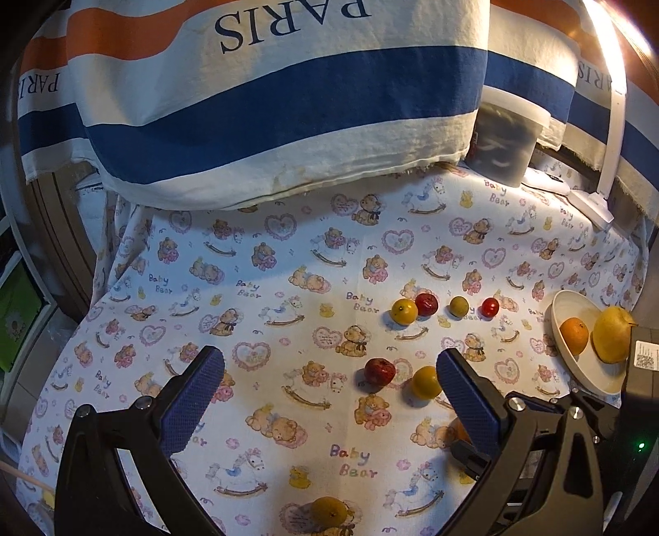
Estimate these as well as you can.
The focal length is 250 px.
depth from camera for pixel (180, 462)
Give it in mm. Just the number.
132
Relative to the camera, is pixel (217, 417) nearer than pixel (489, 202)? True or false?
true
How much more distant from the viewpoint is pixel (316, 302) than pixel (163, 99) (mm)? Just the number.
138
